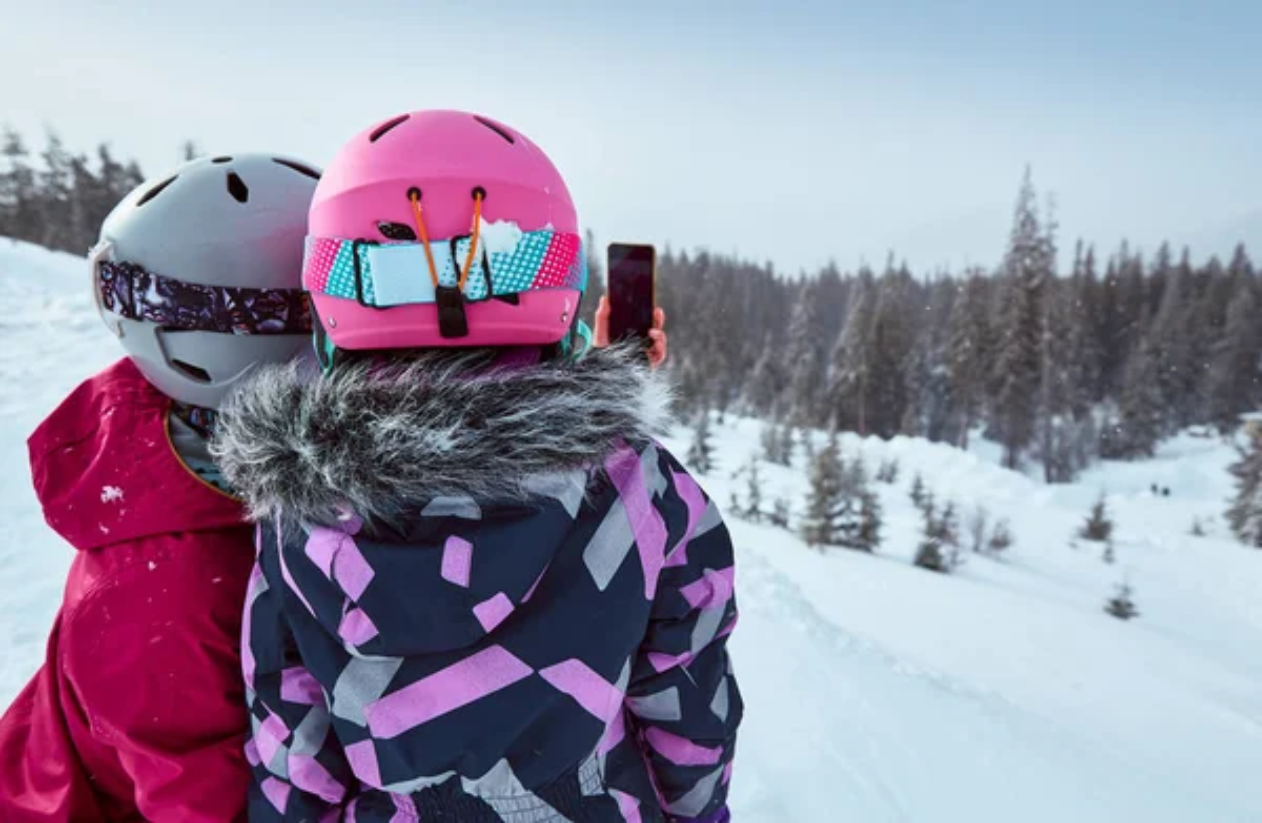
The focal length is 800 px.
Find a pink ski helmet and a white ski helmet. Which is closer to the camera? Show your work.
Pink ski helmet: pixel (442, 238), depth ~ 58.0 cm
White ski helmet: pixel (209, 272), depth ~ 70.0 cm
Depths: 58.0 < 70.0
Closer: pink ski helmet
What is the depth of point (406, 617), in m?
0.533
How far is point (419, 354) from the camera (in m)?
0.591
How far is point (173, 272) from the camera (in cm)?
70.0
